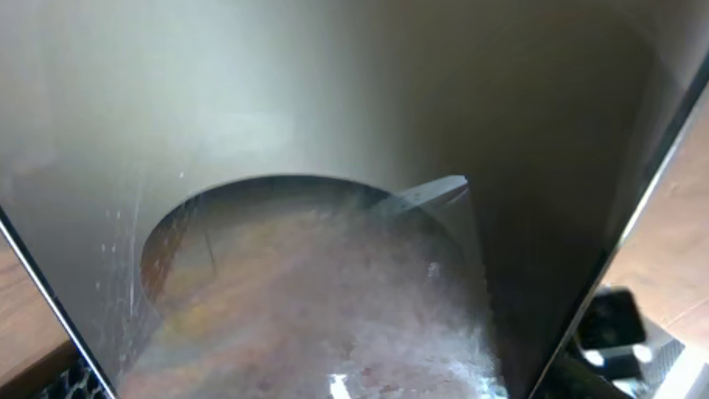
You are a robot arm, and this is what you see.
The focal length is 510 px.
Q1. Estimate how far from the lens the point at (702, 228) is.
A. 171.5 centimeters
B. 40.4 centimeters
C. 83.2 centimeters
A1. C

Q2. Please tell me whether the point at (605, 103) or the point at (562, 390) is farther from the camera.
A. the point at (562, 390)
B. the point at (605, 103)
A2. A

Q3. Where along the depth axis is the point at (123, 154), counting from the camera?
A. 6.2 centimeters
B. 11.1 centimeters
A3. A

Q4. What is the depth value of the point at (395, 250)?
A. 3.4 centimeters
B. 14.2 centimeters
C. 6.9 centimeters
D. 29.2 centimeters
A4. C

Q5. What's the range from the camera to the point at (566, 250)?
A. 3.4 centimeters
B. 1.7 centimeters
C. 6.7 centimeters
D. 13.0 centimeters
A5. C

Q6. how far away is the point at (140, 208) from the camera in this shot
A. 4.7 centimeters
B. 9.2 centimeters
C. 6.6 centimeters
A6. C

